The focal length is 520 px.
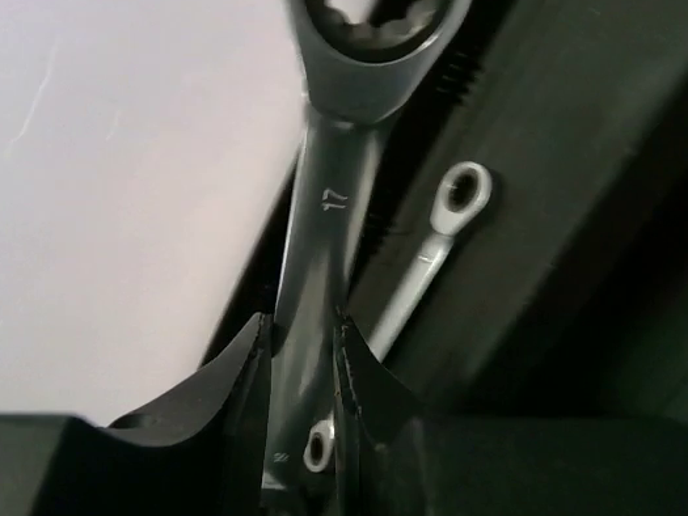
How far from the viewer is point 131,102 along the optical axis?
0.57 metres

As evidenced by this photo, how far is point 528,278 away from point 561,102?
0.05m

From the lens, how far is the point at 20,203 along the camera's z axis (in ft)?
1.84

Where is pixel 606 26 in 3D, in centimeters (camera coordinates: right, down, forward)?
(7.5, -6.6, 15.0)

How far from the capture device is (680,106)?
0.13m

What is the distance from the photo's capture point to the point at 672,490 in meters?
0.03

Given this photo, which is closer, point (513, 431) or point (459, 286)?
point (513, 431)

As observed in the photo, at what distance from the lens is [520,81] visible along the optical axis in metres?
0.17

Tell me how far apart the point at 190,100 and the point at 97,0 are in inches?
5.23

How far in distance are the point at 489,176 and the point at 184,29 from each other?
19.73 inches

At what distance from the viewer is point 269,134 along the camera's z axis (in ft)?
2.16

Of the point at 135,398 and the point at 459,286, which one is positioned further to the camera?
the point at 135,398

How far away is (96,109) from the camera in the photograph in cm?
55.4

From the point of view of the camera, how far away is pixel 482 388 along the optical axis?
0.16m

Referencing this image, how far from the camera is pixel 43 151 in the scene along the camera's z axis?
1.801 ft

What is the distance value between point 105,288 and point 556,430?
699 millimetres

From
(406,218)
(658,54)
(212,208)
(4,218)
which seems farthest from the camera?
(212,208)

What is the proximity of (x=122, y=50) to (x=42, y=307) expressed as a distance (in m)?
0.33

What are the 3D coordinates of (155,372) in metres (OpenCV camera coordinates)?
(-0.280, 0.170, 0.747)

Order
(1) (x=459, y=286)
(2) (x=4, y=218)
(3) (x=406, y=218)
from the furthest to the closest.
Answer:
1. (2) (x=4, y=218)
2. (3) (x=406, y=218)
3. (1) (x=459, y=286)

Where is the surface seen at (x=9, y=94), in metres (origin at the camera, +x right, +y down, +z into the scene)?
(-0.341, -0.167, 0.512)

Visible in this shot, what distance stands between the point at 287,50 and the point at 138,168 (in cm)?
22.7

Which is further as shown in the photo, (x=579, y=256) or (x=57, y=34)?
(x=57, y=34)
